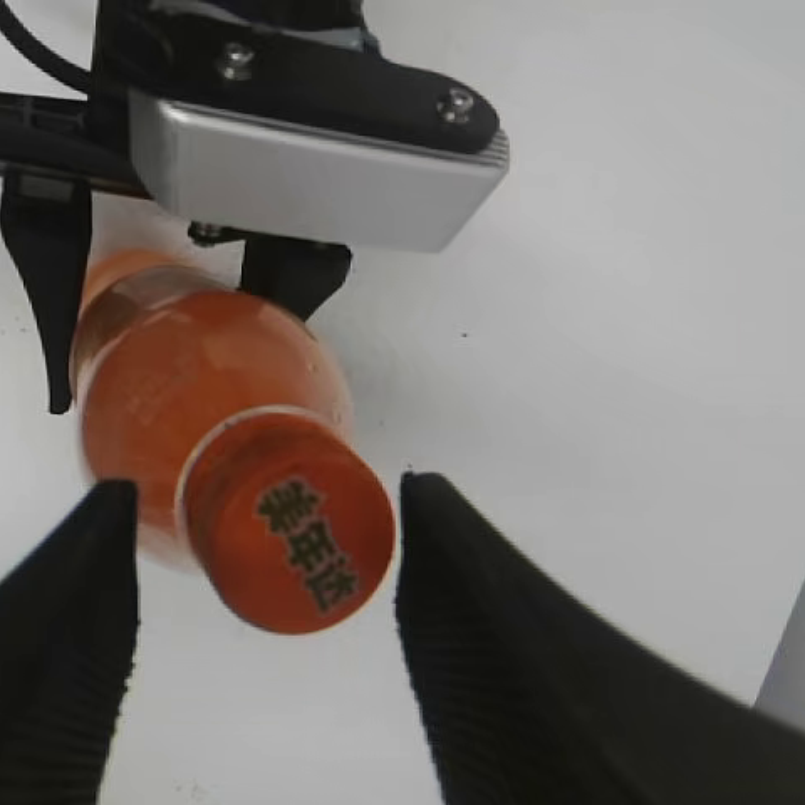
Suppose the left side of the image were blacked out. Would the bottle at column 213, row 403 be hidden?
yes

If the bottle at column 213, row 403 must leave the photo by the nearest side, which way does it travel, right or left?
left

